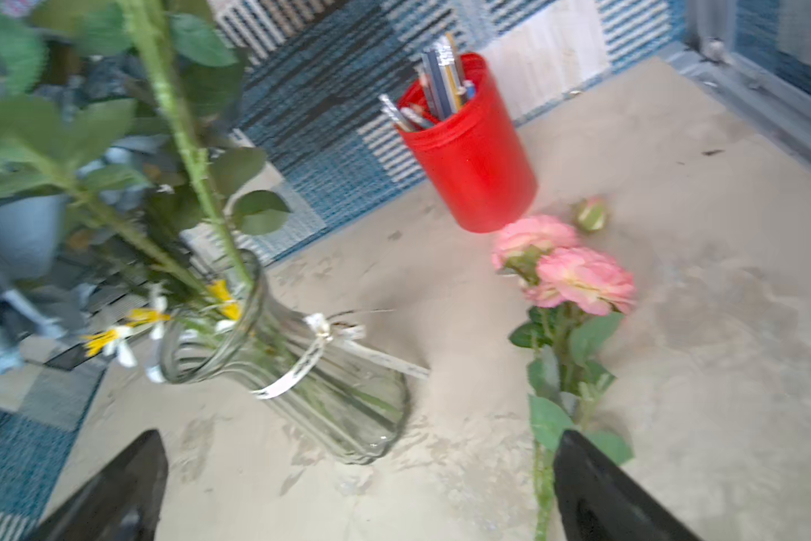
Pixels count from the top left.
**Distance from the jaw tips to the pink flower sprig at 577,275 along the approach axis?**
194 mm

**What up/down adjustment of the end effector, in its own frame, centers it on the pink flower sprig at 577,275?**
down: 69 mm

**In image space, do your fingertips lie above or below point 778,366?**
below

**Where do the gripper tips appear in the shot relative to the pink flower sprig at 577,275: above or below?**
below

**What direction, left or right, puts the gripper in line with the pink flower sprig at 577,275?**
right

